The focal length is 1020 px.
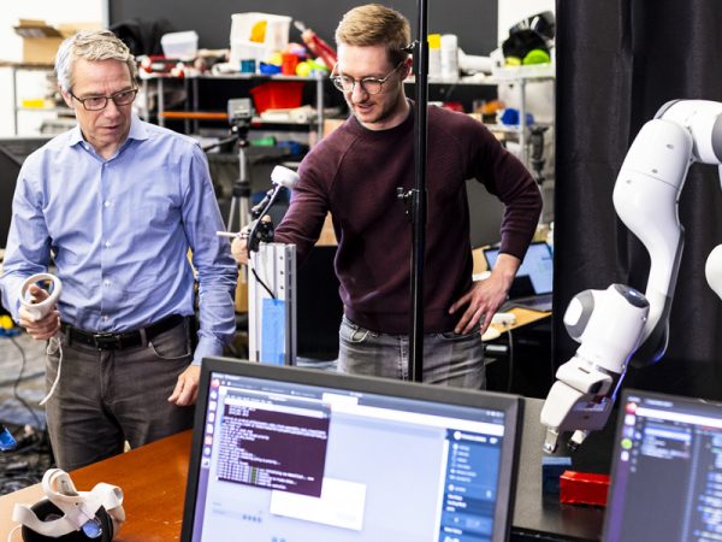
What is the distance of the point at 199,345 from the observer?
2.22 meters

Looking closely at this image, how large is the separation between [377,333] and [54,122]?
5.60 m

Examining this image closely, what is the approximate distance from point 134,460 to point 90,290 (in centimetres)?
50

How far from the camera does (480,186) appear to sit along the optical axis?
429 centimetres

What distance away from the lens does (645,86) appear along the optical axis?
2.14 metres

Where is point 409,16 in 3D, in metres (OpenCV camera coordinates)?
(0.29, -1.52, 6.07)

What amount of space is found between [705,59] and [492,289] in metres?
0.66

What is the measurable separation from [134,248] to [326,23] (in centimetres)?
478

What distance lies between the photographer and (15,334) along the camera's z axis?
15.7 feet

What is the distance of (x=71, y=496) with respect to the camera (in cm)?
150

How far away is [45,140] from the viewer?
414 cm

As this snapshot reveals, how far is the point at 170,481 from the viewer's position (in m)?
1.79

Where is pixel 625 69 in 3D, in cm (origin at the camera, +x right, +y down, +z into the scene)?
(56, -42, 214)

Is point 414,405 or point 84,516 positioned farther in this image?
point 84,516

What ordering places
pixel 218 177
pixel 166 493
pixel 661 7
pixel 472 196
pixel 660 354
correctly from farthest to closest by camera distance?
1. pixel 218 177
2. pixel 472 196
3. pixel 661 7
4. pixel 166 493
5. pixel 660 354

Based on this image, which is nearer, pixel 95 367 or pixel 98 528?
pixel 98 528

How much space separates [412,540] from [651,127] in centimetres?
65

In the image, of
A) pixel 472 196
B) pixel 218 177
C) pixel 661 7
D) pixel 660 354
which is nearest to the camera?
pixel 660 354

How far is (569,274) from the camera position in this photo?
2.24 metres

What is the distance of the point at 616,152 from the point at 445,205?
384 millimetres

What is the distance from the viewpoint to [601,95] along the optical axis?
216cm

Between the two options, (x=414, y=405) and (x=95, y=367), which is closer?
(x=414, y=405)

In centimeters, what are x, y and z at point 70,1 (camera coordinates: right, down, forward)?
(-227, -210, 795)
